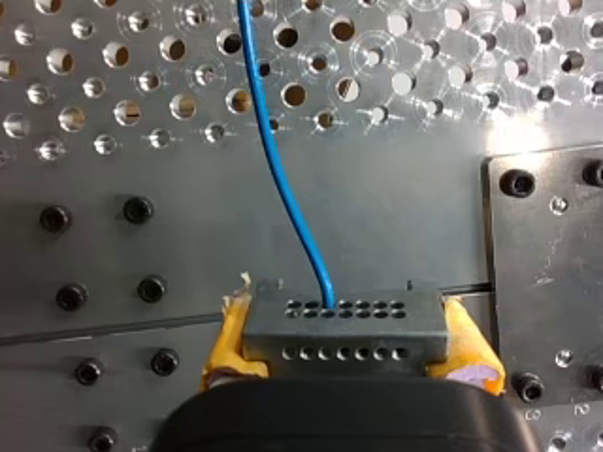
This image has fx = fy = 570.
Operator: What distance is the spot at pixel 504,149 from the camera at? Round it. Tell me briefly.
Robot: From the lens, the spot at pixel 504,149 is about 21cm away.
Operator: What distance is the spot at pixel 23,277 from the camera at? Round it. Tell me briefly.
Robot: From the lens, the spot at pixel 23,277 is about 22cm away.
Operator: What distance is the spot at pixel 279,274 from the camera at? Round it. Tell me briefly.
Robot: From the lens, the spot at pixel 279,274 is about 22cm away.
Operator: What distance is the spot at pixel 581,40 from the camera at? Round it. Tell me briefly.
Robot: From the lens, the spot at pixel 581,40 is about 20cm away.
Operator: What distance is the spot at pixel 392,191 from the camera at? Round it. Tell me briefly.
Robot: From the lens, the spot at pixel 392,191 is about 21cm away.
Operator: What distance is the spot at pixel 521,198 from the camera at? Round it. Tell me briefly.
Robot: From the lens, the spot at pixel 521,198 is about 21cm away.
